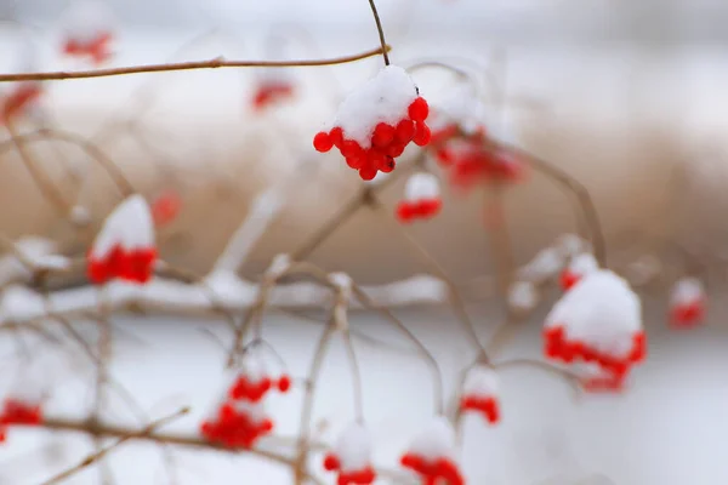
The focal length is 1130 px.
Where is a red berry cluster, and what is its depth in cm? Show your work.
Location: (380, 142)
Endpoints: (318, 150), (427, 126)
Size in the image = √((427 − 318)² + (150 − 126)²) = 112 px
True size ≈ 4.6 cm
Depth = focal length × true size / size in the image = 1130 × 4.6 / 112 = 46.4 cm
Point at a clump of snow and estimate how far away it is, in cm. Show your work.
Location: (599, 313)
Endpoints: (556, 303), (641, 324)
Size in the image = √((641 − 556)² + (324 − 303)²) = 88 px
True size ≈ 4.5 cm
Depth = focal length × true size / size in the image = 1130 × 4.5 / 88 = 57.8 cm
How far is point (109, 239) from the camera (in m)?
0.610
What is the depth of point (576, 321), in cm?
59.3
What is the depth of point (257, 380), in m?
0.578
